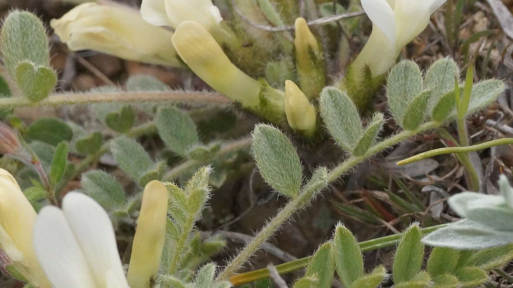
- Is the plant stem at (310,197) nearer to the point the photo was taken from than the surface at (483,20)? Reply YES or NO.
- YES
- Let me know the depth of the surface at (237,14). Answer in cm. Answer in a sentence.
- From where the picture was taken, the surface at (237,14) is about 17 centimetres away.
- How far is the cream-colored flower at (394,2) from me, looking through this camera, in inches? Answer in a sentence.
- The camera sees the cream-colored flower at (394,2) at a depth of 6 inches.
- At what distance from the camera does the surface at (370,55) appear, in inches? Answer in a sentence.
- Along the camera's viewing axis, the surface at (370,55) is 6 inches out.
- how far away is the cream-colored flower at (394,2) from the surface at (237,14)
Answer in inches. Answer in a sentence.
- Going straight from the surface at (237,14) to the cream-colored flower at (394,2) covers 1 inch.
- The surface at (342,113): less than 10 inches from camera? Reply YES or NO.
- YES
